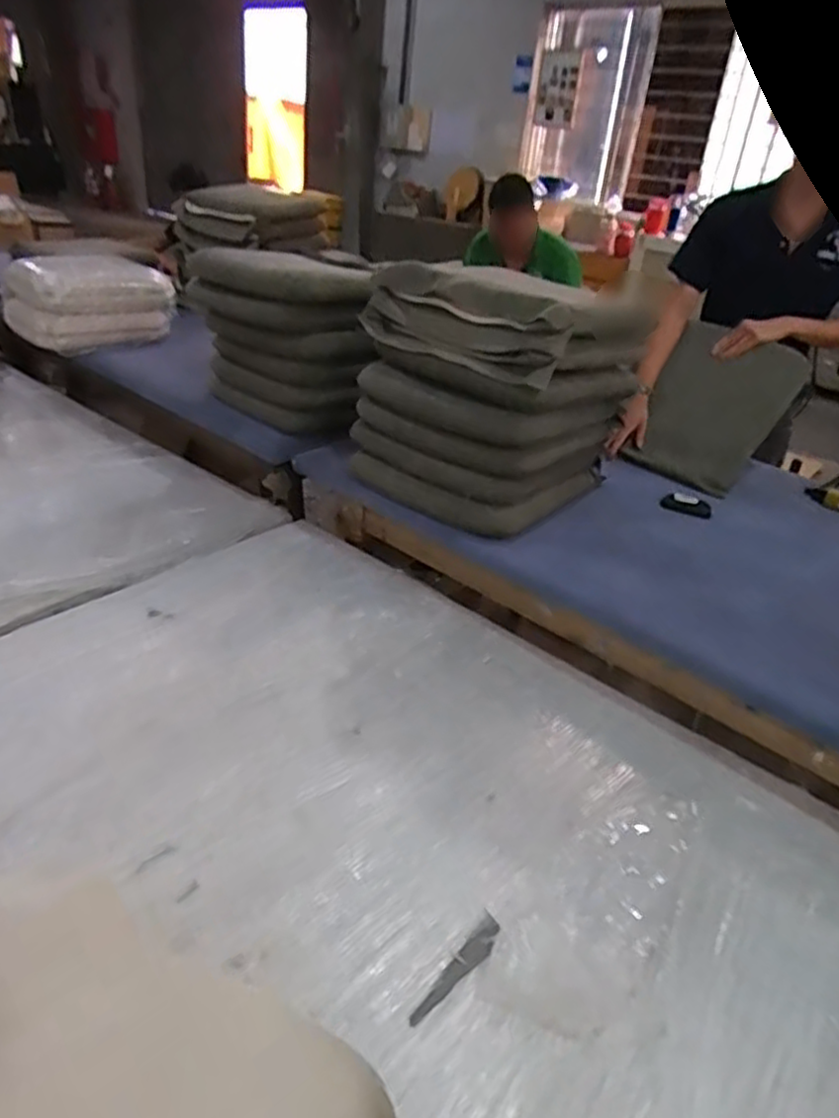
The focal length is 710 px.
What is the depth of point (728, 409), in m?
1.730
